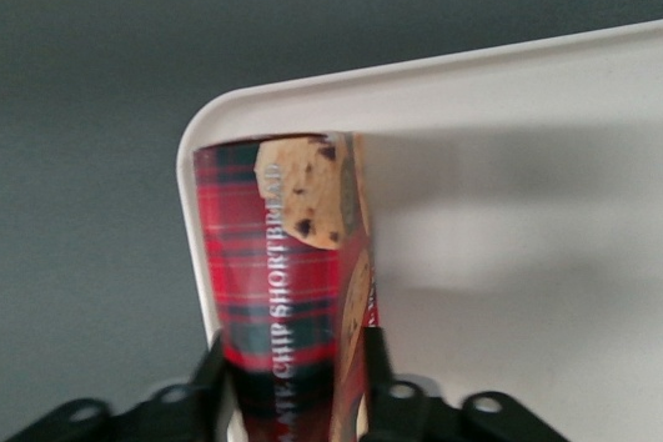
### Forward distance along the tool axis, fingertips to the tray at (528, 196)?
~3.3 cm

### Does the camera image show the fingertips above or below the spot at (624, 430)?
above

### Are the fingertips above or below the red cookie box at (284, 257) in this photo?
below

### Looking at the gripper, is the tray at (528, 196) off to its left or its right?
right

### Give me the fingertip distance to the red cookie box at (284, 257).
~5.3 cm

